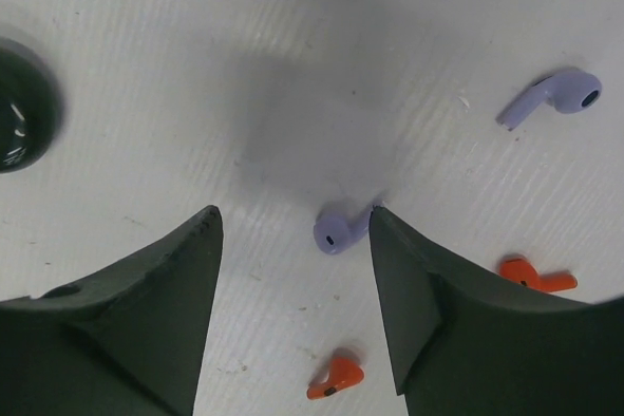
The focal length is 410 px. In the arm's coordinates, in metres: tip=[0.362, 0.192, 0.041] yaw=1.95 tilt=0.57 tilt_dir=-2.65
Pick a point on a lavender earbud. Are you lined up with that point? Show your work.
Lavender earbud: pixel (571, 89)
Going straight down, the gripper lands at: (300, 191)
Gap right in the picture ~ 0.094 m
Gap up in the picture ~ 0.045 m
Picture right, in the arm's axes = (cos(yaw), sin(yaw)) = (cos(1.95), sin(1.95)) = (-0.370, 0.929)
Picture up, in the arm's axes = (-sin(yaw), cos(yaw)) = (-0.929, -0.370)
Move = gap right * picture right + gap up * picture up = 0.094 * (-0.370, 0.929) + 0.045 * (-0.929, -0.370) = (-0.077, 0.071) m
Target = tip + move = (0.362, 0.192) + (-0.077, 0.071) = (0.285, 0.263) m
Distance to move = sqrt((-0.077)**2 + 0.071**2) = 0.105 m
Lined up (within 0.02 m)? 0.105 >= 0.02, so no
